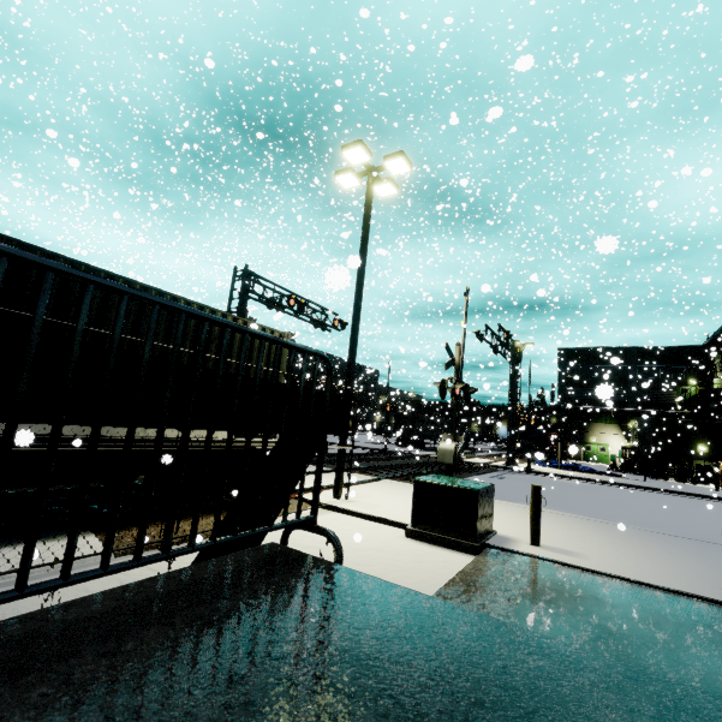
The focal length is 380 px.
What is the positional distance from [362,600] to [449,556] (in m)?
6.32

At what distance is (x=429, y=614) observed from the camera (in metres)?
1.39

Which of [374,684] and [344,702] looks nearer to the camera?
[344,702]

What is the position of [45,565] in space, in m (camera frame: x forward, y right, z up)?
(4.82, -3.88, -2.52)

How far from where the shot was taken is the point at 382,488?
12.8 metres

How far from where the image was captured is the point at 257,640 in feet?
3.72

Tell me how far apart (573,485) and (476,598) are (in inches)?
776

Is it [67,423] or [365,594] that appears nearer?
[365,594]

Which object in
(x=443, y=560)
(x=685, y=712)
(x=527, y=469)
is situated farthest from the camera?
(x=527, y=469)

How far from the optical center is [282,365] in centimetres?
958

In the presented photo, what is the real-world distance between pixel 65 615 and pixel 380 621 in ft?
3.16

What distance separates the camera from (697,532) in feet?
39.1

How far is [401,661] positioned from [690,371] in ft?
194

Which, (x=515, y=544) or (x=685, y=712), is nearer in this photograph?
(x=685, y=712)

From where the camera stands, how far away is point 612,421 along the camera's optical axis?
48566 mm

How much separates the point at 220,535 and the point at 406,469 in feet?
61.4

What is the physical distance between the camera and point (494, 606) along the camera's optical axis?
4.97 meters

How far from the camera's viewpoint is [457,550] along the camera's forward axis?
288 inches

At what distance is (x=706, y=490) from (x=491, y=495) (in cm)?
2479

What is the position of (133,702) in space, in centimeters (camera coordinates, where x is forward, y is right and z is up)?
(86, -50, -75)

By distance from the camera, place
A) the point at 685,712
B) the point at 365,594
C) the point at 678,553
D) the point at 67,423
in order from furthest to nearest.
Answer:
the point at 678,553 > the point at 67,423 > the point at 365,594 > the point at 685,712

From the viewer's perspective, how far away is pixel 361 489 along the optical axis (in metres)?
12.1

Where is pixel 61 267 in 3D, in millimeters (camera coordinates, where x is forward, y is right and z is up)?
(1019, -785, 245)
